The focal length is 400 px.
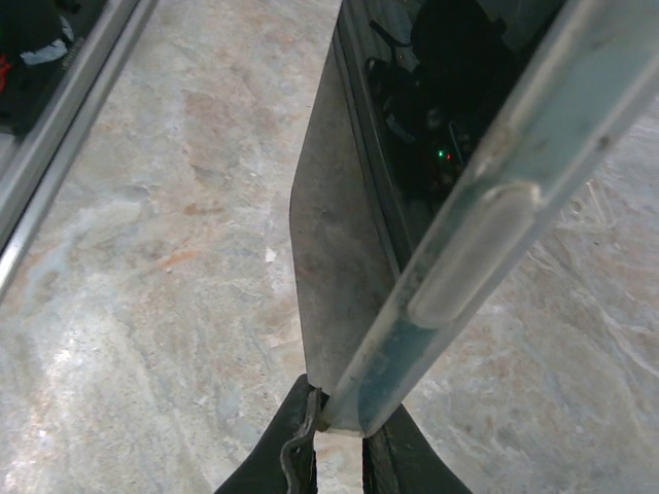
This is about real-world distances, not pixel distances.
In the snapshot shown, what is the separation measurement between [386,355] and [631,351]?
37.0 cm

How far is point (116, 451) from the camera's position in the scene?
23.0cm

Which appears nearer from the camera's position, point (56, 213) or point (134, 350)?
point (134, 350)

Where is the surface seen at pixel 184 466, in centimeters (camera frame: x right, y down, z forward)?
(-8.7, 12.8, 23.3)

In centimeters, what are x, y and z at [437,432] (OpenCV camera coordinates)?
(7.0, 12.6, 27.2)

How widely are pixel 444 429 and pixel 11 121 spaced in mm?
396

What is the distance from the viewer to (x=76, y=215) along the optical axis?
29.2 cm

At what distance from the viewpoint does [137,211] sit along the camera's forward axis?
0.304 m

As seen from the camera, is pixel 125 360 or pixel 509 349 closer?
pixel 125 360

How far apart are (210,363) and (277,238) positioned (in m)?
0.106

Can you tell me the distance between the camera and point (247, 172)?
0.342 meters

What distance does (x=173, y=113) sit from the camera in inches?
14.01

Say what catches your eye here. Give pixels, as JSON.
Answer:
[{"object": "phone", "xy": [412, 113]}]

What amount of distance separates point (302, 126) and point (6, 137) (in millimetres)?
238

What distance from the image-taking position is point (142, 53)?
0.384m

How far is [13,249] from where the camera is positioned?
0.890ft

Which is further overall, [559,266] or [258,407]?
[559,266]

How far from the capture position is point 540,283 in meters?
0.349
